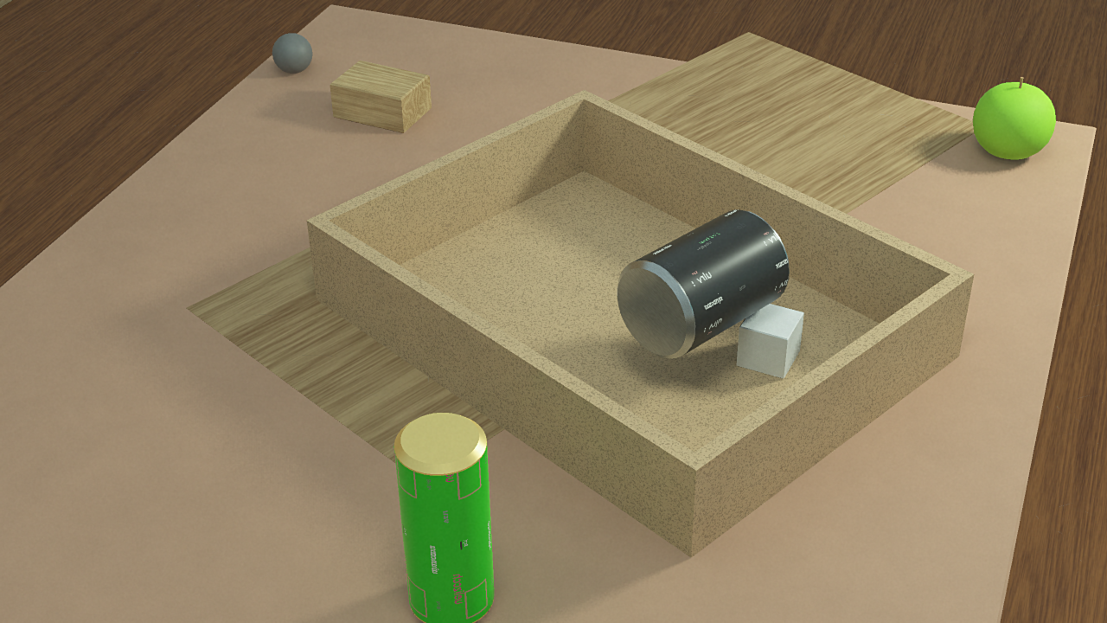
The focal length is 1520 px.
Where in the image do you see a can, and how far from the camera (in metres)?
(702, 283), 1.040 metres

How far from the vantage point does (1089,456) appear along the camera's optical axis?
6.967 ft

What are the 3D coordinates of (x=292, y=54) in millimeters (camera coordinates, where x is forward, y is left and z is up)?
(1500, 257, 254)

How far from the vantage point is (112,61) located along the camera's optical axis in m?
3.145

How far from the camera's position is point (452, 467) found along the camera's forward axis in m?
0.851

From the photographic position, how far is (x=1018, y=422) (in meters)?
1.079

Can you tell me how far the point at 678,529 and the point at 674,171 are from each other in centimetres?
39.5

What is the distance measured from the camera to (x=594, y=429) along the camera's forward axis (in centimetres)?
99.4

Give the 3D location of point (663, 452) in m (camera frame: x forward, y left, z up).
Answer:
(0.947, -0.069, -0.088)

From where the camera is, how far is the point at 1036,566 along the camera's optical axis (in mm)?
1954

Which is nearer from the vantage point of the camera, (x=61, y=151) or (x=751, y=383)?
(x=751, y=383)

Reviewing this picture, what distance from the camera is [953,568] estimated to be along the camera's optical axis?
965 mm

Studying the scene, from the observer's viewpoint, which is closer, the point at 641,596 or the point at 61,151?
the point at 641,596

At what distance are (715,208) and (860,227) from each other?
145mm

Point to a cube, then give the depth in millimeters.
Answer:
(770,340), 1102 millimeters

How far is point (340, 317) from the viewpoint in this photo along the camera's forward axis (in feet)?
3.902

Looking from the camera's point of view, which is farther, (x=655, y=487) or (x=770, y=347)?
(x=770, y=347)

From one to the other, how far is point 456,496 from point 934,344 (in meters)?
0.416

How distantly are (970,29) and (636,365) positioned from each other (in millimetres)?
2331
